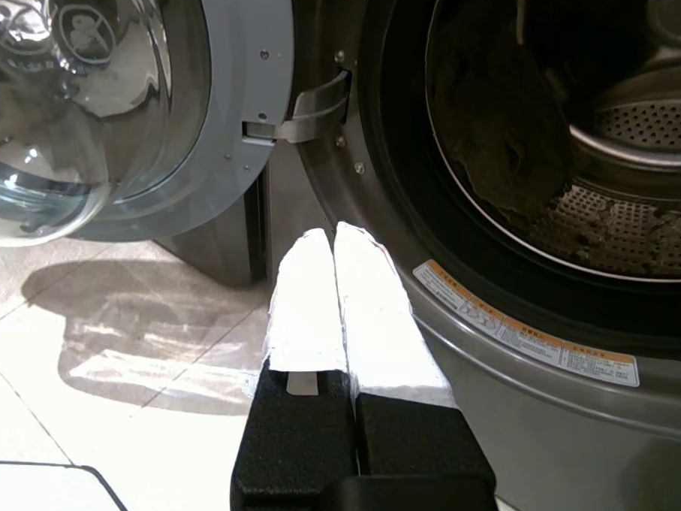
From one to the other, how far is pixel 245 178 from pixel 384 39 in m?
0.19

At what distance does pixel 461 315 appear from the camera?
565mm

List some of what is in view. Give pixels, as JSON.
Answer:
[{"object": "dark garment", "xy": [497, 132]}]

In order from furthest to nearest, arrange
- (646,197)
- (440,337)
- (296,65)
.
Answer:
(646,197), (440,337), (296,65)

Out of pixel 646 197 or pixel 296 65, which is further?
pixel 646 197

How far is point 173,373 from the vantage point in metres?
0.82

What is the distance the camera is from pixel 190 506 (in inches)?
27.17

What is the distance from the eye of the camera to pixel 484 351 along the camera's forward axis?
556 mm

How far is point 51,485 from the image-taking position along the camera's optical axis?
17.95 inches

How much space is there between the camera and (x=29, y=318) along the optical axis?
860mm

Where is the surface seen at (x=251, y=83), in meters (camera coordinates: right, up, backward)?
(-0.079, 0.151, -0.419)

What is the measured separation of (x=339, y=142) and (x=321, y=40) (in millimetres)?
121

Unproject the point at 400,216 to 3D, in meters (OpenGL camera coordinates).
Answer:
(0.063, 0.043, -0.538)

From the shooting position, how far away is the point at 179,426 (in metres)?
0.77

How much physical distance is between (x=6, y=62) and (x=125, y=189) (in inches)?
6.51

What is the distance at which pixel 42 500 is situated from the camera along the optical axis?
0.45 m

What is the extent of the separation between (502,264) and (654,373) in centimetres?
17.0

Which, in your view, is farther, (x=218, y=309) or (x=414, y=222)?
(x=218, y=309)
